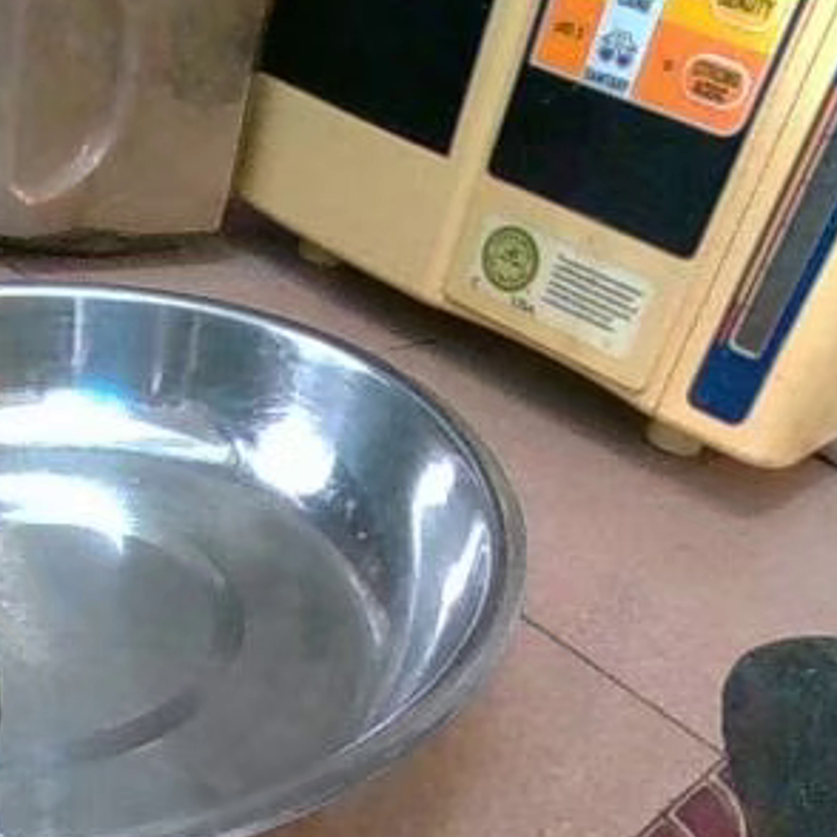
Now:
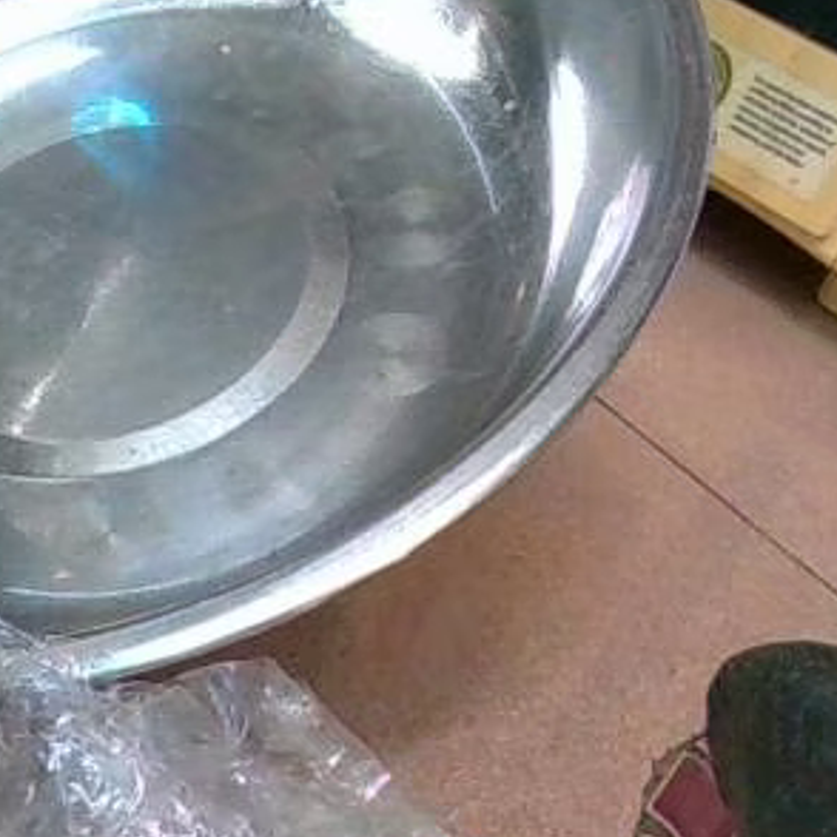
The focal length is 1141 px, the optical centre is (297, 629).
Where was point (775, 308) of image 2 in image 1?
[609, 452]
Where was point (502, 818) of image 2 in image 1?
out of view
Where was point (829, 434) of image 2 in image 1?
[668, 571]
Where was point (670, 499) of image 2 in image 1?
[526, 659]
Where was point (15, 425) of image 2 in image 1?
out of view
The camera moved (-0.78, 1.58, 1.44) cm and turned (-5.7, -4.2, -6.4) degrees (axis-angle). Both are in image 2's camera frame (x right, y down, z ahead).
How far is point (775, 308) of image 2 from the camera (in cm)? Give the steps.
Match in image 1: (609, 452)
Lens distortion: small
Without the rotation = (609, 452) rotated by (5.7, 4.2, 6.4) degrees = (733, 371)
Shift in y = 371 - 308 = 63 px
Pixels from centre = 371 - 629 = -258 px
Depth = (focal length · move down - pixels from centre · move ahead) / shift = (1141 · 1.58 - (-258) · 1.44) / 63 = (1802.78 - (-371.52)) / 63 = 2174.3 / 63 = 34.5 cm
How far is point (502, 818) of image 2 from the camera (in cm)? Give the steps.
Match in image 1: out of view, so can't triangulate
Depth by eye ≈ 16.6 cm
